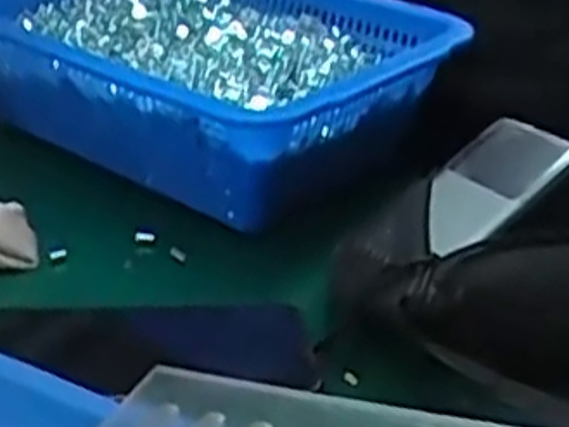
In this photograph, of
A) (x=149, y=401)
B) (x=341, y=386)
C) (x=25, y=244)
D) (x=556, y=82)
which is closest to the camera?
(x=149, y=401)

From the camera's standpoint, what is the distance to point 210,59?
0.690 m

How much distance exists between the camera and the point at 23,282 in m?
0.570

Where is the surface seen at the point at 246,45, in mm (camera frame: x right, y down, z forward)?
(-26, -113, 701)

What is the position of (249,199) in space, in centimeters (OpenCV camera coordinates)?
(-2.0, -0.8, 59.1)

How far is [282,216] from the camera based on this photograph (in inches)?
23.51

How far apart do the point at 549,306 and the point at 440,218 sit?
0.340 ft

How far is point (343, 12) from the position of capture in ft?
2.467

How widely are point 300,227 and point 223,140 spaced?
0.241 ft

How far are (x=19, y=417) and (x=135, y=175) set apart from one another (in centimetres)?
26.2

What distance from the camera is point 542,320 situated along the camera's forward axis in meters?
0.496

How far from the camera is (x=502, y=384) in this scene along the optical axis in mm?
477

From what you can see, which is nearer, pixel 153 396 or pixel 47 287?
pixel 153 396

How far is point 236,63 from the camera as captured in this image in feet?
2.201

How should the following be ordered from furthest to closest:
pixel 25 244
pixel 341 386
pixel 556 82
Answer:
1. pixel 556 82
2. pixel 25 244
3. pixel 341 386

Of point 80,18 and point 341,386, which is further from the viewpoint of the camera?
point 80,18

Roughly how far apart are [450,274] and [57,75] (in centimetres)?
28.6

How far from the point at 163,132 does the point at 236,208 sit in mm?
61

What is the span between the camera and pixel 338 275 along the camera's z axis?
0.544m

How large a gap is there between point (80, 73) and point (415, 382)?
0.280 metres

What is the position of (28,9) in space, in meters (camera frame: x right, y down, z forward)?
(-0.187, -0.150, 0.751)

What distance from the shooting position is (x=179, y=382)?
0.404 m

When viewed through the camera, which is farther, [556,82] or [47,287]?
[556,82]
